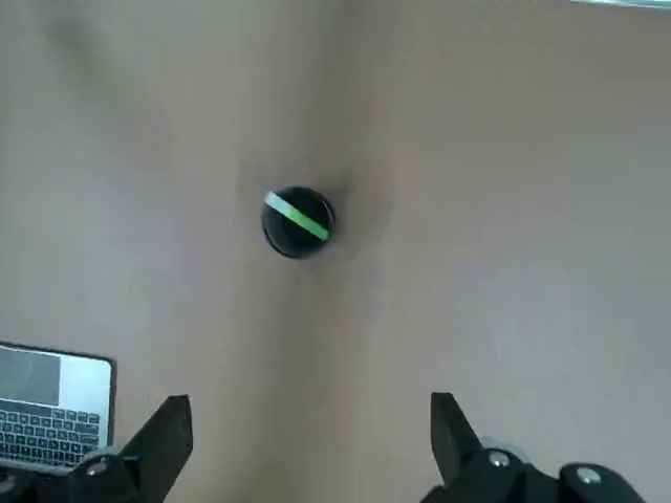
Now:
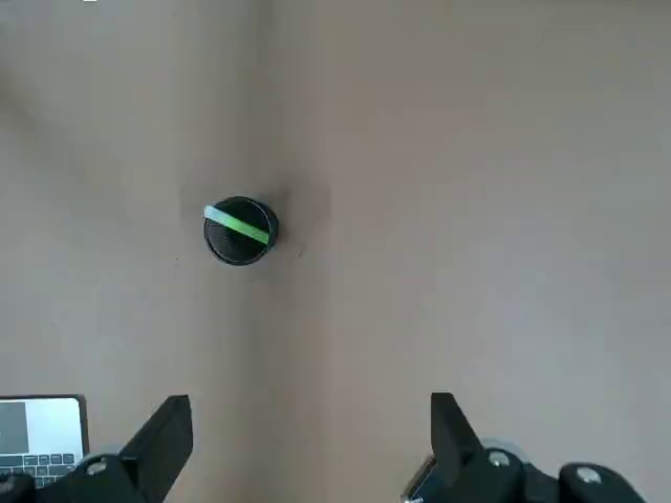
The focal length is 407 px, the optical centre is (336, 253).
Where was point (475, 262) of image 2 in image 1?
[536, 291]
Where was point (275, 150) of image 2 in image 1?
[344, 142]
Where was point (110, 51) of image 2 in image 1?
[191, 18]
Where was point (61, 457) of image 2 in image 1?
[87, 416]
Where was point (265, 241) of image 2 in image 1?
[320, 235]
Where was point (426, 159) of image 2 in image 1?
[502, 175]
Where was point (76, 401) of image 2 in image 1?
[108, 365]
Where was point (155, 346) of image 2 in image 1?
[192, 324]
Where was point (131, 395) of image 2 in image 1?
[162, 368]
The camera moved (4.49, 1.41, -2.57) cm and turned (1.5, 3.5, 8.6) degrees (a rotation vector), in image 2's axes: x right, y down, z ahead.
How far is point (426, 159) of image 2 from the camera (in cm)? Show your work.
Match in image 1: (502, 175)
Lens distortion: small
Corrected for the turn = (502, 175) rotated by (-1.5, -3.5, -8.6) degrees = (461, 166)
Disparity in x = 461 - 426 = 35 px
Pixels from centre = 461 - 336 = 125 px
Depth = (focal length * move right - pixels from centre * move ahead) / disparity = (407 * 4.49 - 125 * (-2.57)) / 35 = (1827.43 - (-321.25)) / 35 = 2148.68 / 35 = 61.4 cm
